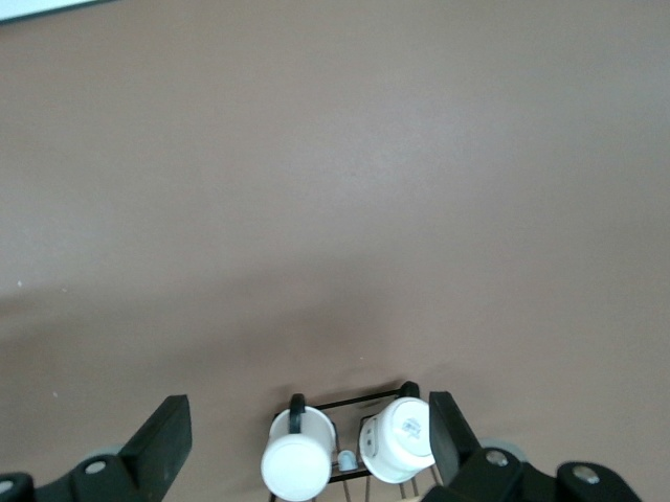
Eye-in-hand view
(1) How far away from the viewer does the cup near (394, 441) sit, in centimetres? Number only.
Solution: 50.8
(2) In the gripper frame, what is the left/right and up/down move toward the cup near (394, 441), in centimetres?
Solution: 8.5 right, 21.8 down
